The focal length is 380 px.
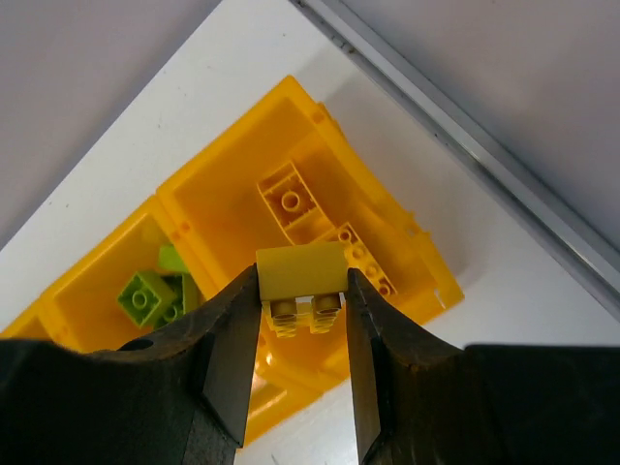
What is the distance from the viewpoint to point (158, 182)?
1.105ft

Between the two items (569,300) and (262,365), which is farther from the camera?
(569,300)

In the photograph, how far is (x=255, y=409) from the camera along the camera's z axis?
0.266 meters

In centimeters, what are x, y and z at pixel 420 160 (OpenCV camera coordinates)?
(7.8, -5.3, 28.7)

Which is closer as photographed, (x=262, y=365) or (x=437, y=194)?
(x=262, y=365)

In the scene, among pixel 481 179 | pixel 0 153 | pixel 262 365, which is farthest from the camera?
pixel 0 153

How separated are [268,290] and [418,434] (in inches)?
3.45

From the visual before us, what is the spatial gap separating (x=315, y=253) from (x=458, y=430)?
103 mm

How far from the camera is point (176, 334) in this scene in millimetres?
83

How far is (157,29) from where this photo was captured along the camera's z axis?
1.036ft

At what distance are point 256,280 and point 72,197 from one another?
1.027 ft

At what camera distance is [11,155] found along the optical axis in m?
0.315

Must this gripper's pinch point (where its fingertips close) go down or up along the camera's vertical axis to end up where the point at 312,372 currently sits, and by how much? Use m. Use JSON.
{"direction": "down", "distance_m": 0.073}

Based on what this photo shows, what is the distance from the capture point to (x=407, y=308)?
0.809ft

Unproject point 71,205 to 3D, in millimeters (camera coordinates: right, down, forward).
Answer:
(-234, -24, 359)

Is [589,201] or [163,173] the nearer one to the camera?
[589,201]

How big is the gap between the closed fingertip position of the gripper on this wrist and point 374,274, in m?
0.129

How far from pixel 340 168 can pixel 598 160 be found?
0.155m

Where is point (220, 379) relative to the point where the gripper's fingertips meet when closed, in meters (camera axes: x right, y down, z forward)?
(-0.017, 0.016, -0.061)

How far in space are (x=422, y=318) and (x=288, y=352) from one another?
88mm

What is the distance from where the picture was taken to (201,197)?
267 mm

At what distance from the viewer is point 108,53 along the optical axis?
304 mm

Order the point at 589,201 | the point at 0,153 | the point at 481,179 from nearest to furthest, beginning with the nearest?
the point at 589,201 < the point at 481,179 < the point at 0,153

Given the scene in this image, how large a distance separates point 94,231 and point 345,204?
23.7 cm

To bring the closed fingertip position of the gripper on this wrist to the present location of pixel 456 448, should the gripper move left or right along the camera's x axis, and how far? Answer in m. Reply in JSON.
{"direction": "right", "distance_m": 0.020}

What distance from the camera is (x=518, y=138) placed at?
0.855 feet

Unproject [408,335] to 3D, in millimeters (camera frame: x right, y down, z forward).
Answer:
(20, 23, 83)
